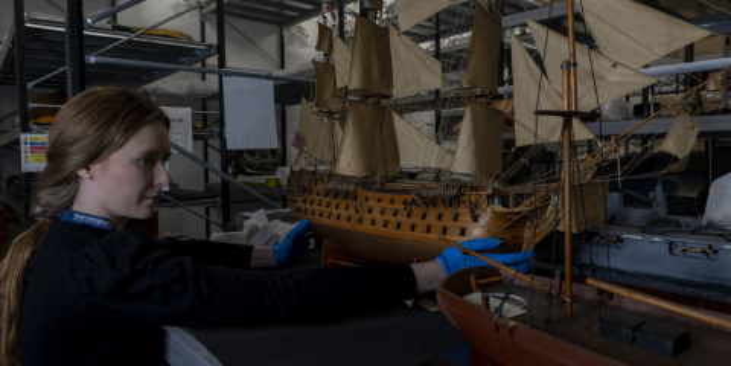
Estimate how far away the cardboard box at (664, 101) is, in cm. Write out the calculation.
Opposite edges: (651, 99), (679, 96)
Physical size ≈ 21.0 cm
Apparent size = sqrt((679 - 651)^2 + (99 - 96)^2) = 28 px
Focal length ≈ 450 px
Depth = focal length * physical size / apparent size = 450 * 21.0 / 28 = 337.5 cm
